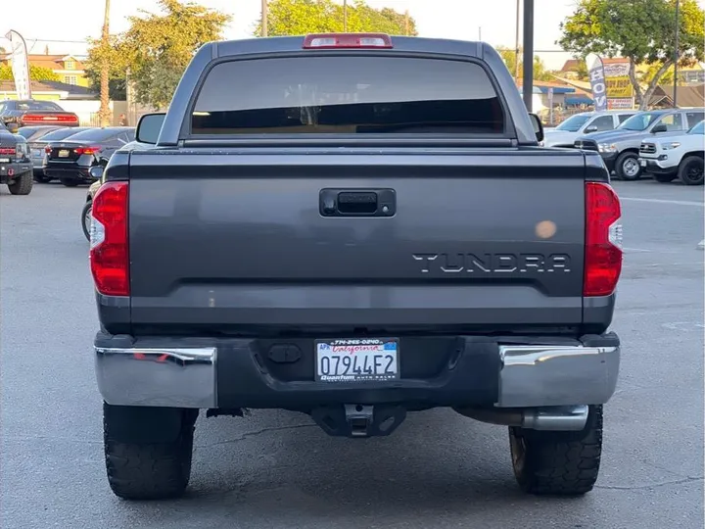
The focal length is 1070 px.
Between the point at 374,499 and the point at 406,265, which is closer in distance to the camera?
the point at 406,265

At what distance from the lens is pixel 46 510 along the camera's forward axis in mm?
4707

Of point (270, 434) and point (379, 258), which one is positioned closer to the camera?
point (379, 258)

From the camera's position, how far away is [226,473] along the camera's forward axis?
17.2 ft

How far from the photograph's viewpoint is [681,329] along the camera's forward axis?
8.94m

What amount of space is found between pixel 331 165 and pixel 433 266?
54 centimetres

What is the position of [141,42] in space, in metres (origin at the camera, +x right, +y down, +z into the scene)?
(-11.32, -11.90, 57.50)

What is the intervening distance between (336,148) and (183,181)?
69cm

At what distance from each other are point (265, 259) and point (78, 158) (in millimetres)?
21587

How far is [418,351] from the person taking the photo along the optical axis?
412cm

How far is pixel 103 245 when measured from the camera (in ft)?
13.3

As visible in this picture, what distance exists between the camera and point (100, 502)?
481cm

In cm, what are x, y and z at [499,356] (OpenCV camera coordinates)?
(55, 34, 403)

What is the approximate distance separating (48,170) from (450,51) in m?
21.2

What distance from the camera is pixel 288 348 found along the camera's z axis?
4.09 metres

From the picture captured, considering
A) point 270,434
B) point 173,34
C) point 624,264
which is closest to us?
point 270,434

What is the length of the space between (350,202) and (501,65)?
1980 mm

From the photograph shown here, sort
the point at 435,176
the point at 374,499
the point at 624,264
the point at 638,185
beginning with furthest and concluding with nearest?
the point at 638,185 → the point at 624,264 → the point at 374,499 → the point at 435,176

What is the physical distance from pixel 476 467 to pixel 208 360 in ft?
6.29

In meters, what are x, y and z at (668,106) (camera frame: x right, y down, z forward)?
(20.82, -10.42, 70.62)

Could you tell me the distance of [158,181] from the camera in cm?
398

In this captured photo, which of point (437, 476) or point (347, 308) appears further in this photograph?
point (437, 476)

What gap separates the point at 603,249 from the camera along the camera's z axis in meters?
4.04
